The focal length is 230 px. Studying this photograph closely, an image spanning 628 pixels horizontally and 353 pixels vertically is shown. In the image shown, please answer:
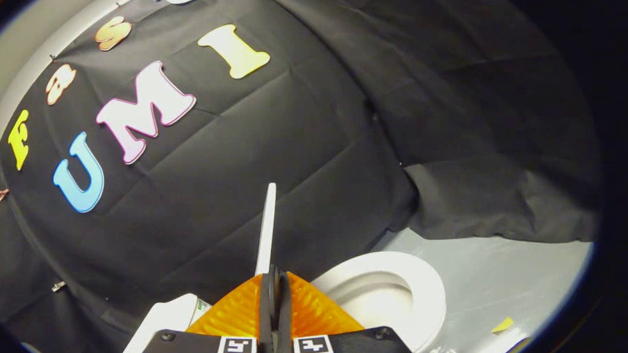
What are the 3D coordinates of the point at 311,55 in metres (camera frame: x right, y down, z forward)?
(0.010, -0.490, 0.699)

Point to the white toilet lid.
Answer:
(267, 226)

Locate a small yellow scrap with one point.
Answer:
(502, 324)

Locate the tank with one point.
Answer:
[158,331]

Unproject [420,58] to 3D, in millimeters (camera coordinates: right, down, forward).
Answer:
(360, -431, 582)

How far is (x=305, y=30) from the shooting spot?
69.4 centimetres

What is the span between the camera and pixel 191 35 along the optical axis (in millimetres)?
608

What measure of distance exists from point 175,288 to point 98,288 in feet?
1.552

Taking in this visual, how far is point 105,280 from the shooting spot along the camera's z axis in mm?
556

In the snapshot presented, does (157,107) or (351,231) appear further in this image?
(351,231)

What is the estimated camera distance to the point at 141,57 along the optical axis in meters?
0.571

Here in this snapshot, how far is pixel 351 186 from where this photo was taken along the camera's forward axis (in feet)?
2.489

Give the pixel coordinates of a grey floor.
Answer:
(515,275)

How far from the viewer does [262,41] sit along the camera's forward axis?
2.162 ft

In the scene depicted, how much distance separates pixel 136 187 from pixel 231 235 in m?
0.373

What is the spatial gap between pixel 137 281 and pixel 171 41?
3.563 feet

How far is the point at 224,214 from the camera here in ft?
2.119

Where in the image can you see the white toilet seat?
[429,288]

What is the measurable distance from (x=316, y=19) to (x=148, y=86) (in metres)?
0.677

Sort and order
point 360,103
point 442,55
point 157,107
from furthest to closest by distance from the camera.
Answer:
point 360,103
point 157,107
point 442,55

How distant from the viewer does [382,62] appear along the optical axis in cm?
67.7

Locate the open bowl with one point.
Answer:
(375,299)
